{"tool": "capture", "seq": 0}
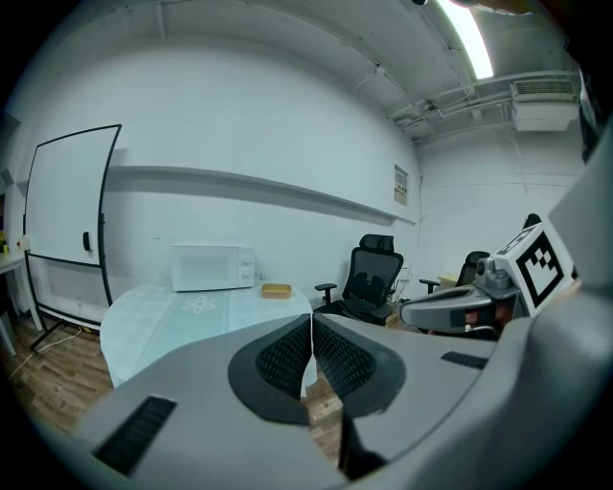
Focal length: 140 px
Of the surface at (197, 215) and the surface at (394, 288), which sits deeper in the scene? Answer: the surface at (394, 288)
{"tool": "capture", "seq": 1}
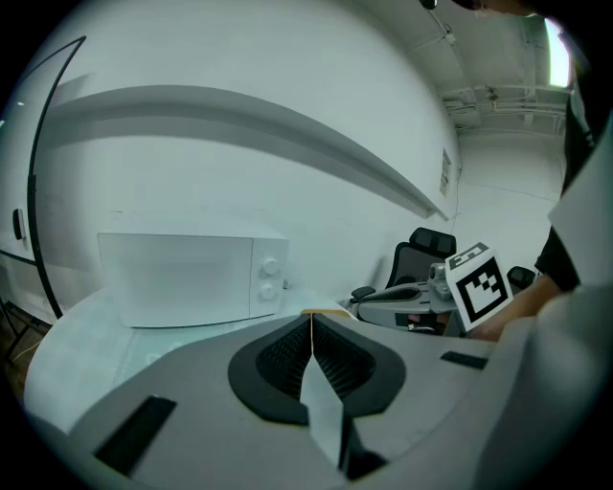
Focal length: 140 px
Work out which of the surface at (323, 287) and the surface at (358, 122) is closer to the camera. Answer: The closer one is the surface at (358, 122).
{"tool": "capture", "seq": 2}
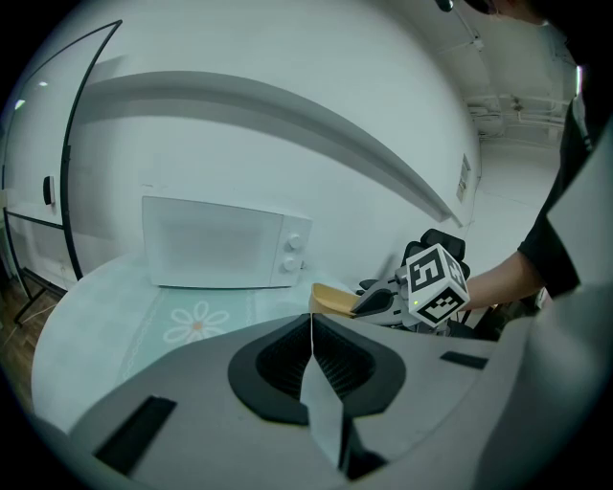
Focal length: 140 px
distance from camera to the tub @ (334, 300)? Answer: It's roughly 44.7 cm from the lens.
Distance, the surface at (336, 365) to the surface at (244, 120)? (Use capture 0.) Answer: Estimated: 135.2 cm.
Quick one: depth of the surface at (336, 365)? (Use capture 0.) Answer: Approximately 7.0 cm.
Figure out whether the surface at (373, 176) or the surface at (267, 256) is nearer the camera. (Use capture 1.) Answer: The surface at (267, 256) is closer.
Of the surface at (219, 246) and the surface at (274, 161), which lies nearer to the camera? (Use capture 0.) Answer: The surface at (219, 246) is closer to the camera.
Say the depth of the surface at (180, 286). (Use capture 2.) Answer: It's about 31.5 cm away.
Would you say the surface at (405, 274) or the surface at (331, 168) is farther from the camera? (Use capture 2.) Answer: the surface at (331, 168)
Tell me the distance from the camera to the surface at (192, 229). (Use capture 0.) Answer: It's 90.2 cm away.
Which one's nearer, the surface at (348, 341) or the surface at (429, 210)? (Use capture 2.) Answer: Going with the surface at (348, 341).
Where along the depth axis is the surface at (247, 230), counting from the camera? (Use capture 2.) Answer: Maybe 35.2 cm.
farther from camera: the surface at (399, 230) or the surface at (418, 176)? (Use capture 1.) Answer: That would be the surface at (399, 230).
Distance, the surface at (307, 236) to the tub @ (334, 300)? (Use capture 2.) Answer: approx 22.2 cm
